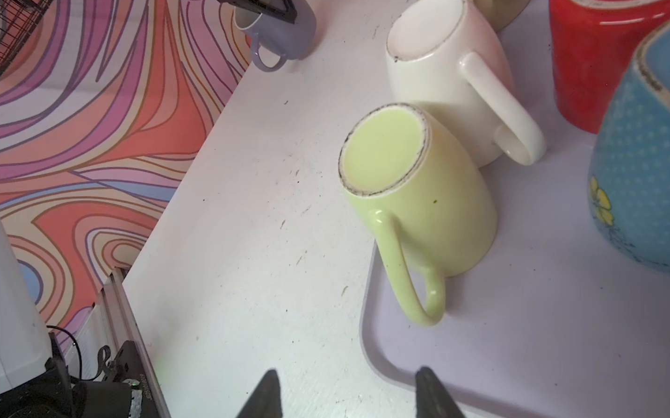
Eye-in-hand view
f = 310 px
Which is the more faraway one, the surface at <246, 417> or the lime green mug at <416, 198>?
The lime green mug at <416, 198>.
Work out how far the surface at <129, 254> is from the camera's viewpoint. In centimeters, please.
62.9 cm.
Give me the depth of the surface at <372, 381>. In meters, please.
0.234 m.
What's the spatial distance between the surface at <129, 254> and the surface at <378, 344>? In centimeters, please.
58.7 cm.
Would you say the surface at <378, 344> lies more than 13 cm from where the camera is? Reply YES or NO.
YES.
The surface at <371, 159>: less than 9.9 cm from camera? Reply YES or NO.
NO.
